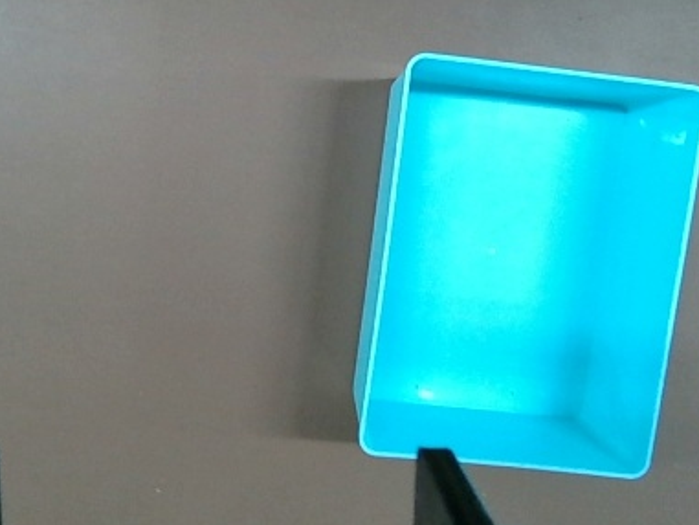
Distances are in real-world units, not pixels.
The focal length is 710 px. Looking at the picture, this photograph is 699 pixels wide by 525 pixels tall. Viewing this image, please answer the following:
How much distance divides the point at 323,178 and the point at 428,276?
13.4 cm

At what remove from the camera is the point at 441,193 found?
666 mm

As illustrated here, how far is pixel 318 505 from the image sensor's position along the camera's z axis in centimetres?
70.1

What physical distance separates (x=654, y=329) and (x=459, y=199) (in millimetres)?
192

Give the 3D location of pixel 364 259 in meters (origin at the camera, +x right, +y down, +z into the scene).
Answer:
(0.012, -0.003, 0.667)

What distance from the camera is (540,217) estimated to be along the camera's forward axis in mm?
683

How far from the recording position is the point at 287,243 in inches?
25.71

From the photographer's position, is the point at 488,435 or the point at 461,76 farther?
the point at 488,435

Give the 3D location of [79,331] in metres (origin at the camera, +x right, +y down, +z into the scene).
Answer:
(-0.249, 0.064, 0.639)

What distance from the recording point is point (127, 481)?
0.67m

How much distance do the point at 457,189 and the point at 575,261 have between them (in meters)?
0.13

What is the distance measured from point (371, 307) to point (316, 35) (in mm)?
245

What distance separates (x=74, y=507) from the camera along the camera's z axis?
0.67m

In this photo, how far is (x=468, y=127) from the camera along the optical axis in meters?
0.66

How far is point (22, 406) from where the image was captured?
0.64 meters

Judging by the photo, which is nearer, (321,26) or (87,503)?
(321,26)

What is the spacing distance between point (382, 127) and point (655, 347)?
0.955 ft

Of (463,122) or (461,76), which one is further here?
(463,122)

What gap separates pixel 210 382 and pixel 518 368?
0.956 feet

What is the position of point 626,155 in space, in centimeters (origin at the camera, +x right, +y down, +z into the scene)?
(25.1, -9.9, 67.6)

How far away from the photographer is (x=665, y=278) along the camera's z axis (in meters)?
0.61
